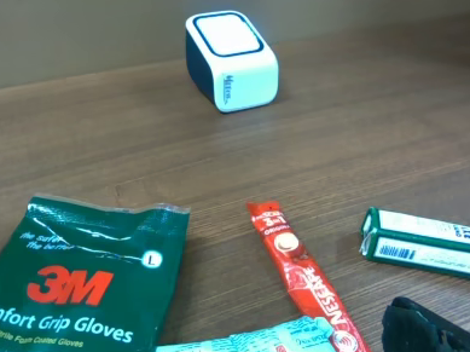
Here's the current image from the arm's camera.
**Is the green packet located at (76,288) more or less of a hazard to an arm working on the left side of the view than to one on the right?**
More

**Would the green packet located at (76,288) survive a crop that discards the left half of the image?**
No

